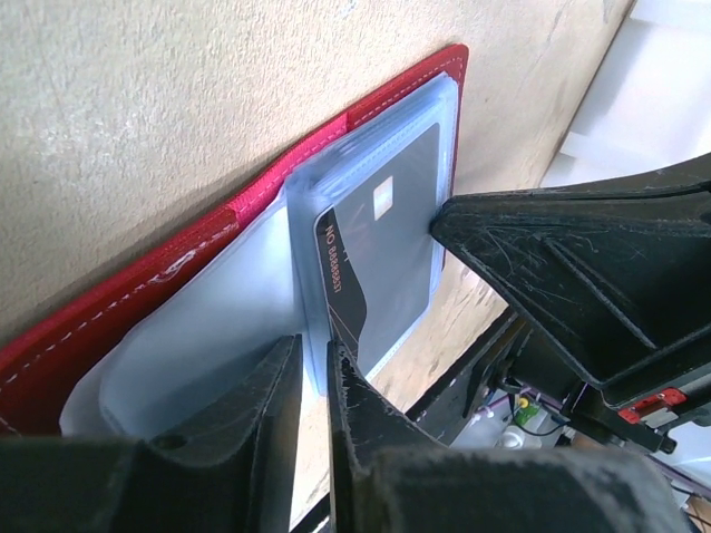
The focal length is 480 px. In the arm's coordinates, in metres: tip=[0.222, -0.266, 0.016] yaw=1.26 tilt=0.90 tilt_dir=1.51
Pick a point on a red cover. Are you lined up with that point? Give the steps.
Red cover: pixel (8, 399)
Where the gripper would land if lowered straight down: (289, 333)
Gap right in the image ~ -0.072 m
Gap up in the image ~ 0.041 m (measured in the arm's xy plane; from this camera angle, the point appears below the landing spot)
Image right, in the arm's axes = (cos(yaw), sin(yaw)) = (cos(1.26), sin(1.26)) = (0.306, 0.952)
Image up, in the arm's axes = (-sin(yaw), cos(yaw)) = (-0.952, 0.306)
Move = gap right * image right + gap up * image up = -0.072 * (0.306, 0.952) + 0.041 * (-0.952, 0.306) = (-0.061, -0.056) m
Goal = tip + move = (0.222, -0.266) + (-0.061, -0.056) = (0.161, -0.322) m
Length of the move = sqrt((-0.061)**2 + (-0.056)**2) = 0.083 m
Lined up (within 0.02 m)? 0.083 >= 0.02, so no
